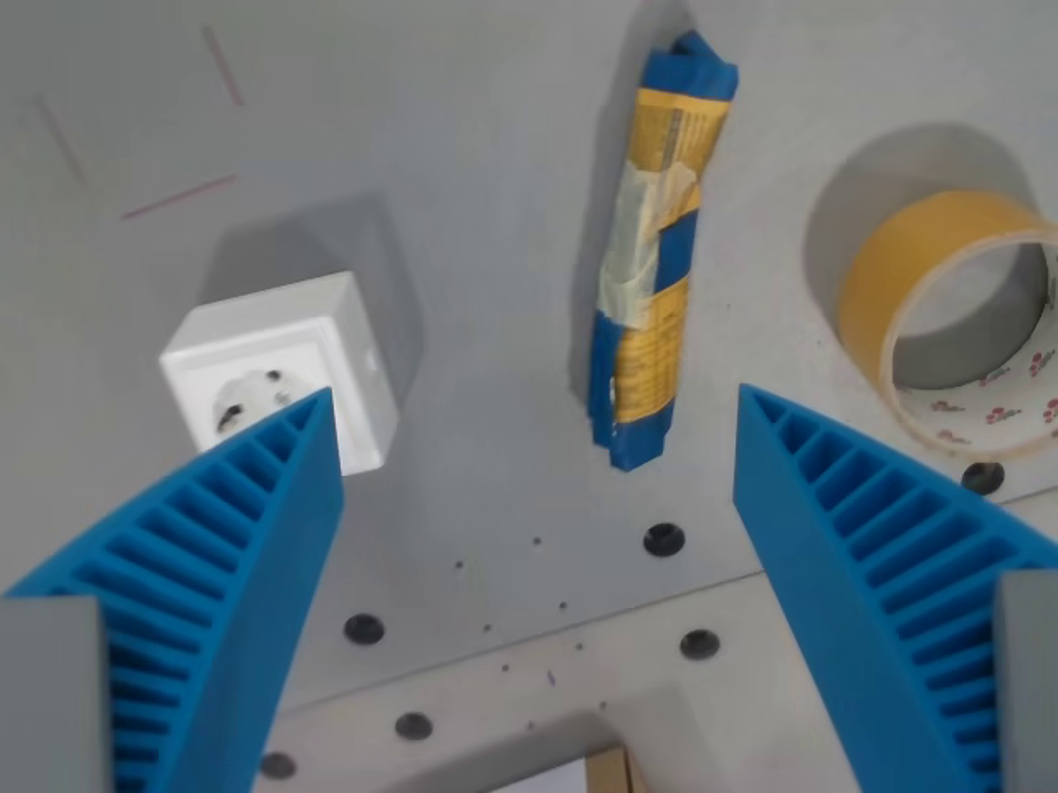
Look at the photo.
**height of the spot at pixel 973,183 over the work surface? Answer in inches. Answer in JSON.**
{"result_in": 0.0}

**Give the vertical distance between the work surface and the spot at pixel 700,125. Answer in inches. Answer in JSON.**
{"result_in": 1.4}

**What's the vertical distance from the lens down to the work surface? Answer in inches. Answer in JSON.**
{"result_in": 14.4}

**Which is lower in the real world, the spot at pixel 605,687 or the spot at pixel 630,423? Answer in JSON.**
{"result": "spot at pixel 605,687"}

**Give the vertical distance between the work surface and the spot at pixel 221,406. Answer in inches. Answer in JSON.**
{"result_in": 1.7}

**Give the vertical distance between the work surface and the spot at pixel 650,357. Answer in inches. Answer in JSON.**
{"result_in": 1.3}

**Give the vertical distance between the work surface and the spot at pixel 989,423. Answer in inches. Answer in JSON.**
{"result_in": 1.4}

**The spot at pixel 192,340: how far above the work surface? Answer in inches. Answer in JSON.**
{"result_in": 1.5}

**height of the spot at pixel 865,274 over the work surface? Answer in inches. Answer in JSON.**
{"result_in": 0.6}

